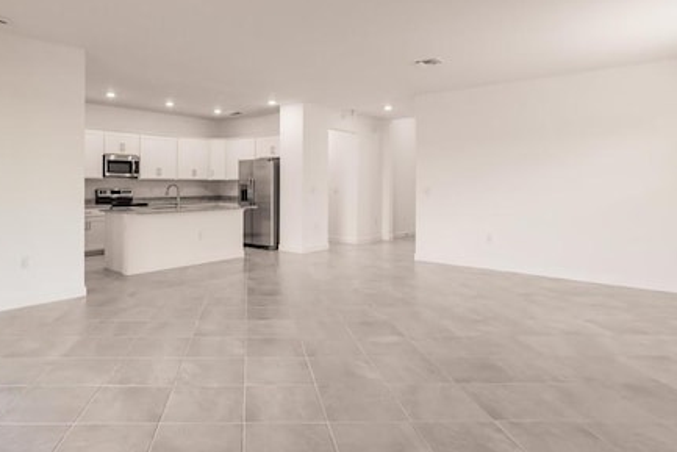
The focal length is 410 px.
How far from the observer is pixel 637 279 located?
596 cm

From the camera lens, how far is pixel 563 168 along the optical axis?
6260 millimetres

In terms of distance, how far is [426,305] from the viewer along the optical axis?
15.3 ft

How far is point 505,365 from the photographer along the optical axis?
322 centimetres

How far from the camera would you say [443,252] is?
7.32 metres

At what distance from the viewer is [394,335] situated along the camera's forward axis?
3.69 m

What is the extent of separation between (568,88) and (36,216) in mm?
6984

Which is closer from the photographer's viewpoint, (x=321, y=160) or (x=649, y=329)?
(x=649, y=329)

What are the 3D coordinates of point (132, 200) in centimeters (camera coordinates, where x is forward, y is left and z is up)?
(766, 420, 51)

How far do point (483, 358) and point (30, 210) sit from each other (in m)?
4.47

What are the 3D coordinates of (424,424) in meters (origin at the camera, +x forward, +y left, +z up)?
(2.35, -0.43, -1.05)

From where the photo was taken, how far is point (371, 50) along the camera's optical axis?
15.4ft

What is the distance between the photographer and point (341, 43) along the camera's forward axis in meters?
4.36

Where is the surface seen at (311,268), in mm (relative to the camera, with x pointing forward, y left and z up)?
(6488, 474, -644)

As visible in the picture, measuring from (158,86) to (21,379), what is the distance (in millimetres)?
4803

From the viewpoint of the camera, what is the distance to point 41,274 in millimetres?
3974

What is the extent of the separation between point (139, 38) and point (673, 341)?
5.65 meters

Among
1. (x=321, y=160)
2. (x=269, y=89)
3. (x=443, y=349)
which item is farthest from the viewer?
(x=321, y=160)

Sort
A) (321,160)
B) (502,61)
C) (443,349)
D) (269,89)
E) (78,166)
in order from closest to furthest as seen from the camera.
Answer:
(443,349) → (78,166) → (502,61) → (269,89) → (321,160)

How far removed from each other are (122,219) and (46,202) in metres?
1.57

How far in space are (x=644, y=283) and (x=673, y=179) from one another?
1351 millimetres

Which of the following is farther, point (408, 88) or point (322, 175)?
point (322, 175)
